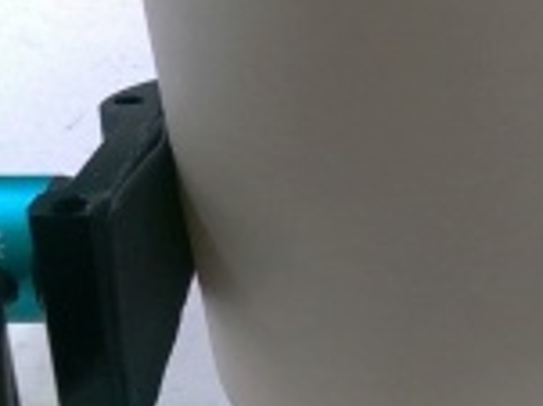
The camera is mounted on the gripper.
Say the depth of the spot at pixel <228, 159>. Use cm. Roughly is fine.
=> Approx. 8 cm.
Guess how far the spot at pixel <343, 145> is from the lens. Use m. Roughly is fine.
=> Approx. 0.07 m.
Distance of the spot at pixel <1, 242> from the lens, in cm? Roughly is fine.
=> Approx. 9 cm.
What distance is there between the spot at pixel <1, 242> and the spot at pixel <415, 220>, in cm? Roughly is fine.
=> Approx. 4 cm.
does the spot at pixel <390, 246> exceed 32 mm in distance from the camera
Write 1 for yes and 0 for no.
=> 1
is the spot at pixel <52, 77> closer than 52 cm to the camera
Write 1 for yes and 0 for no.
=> 1
